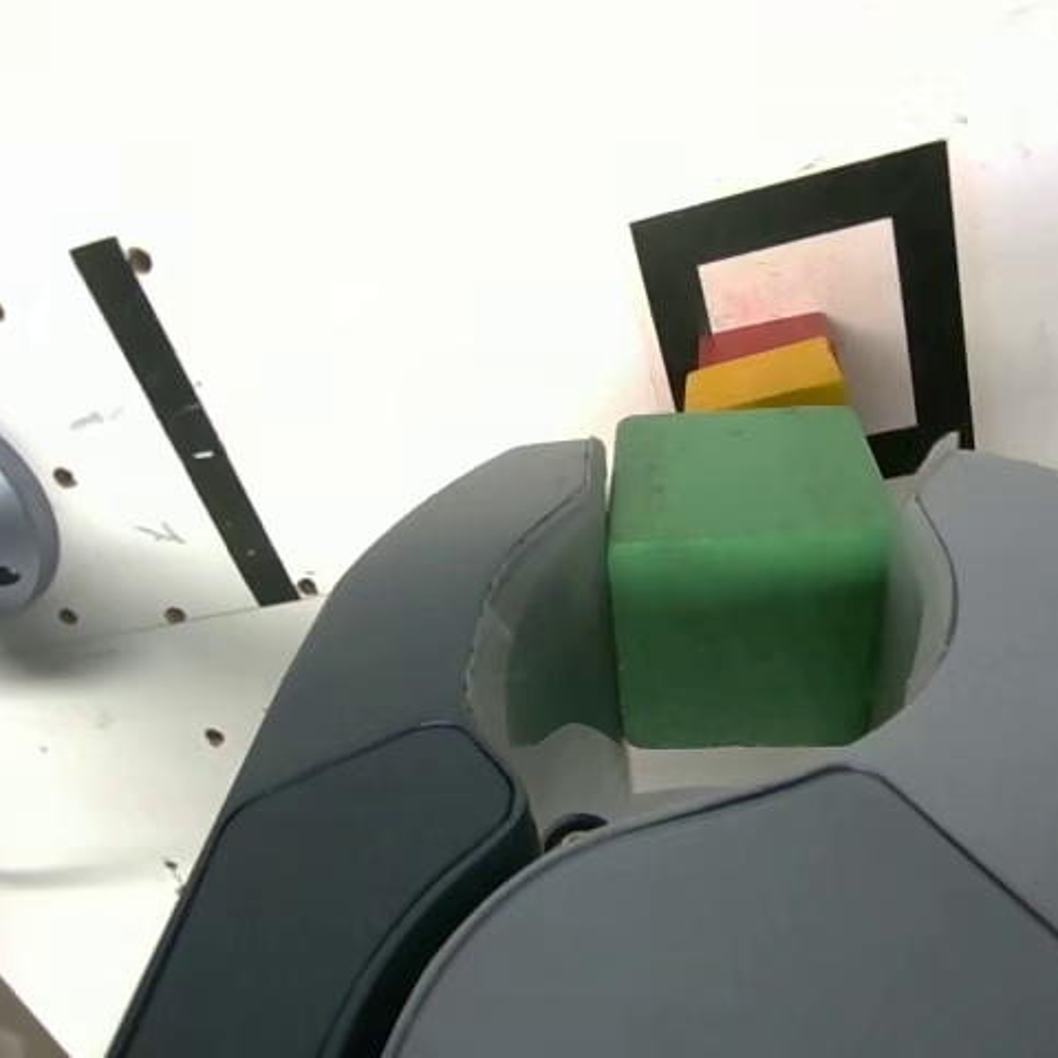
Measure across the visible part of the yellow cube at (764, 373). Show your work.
Real size ~ 4.1 cm
Endpoints: (689, 378), (839, 370)
Size in pixels = sqrt((839 - 689)**2 + (378 - 370)**2) = 150 px
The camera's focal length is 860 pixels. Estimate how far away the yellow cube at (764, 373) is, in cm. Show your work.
Distance from the camera = focal length * real size / size in pixels = 860 * 4.1 / 150 = 23.5 cm
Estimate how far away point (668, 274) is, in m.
0.280
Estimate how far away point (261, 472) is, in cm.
32.9
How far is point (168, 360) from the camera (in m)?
0.311
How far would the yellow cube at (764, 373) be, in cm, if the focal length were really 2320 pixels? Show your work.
Distance from the camera = focal length * real size / size in pixels = 2320 * 4.1 / 150 = 63.4 cm
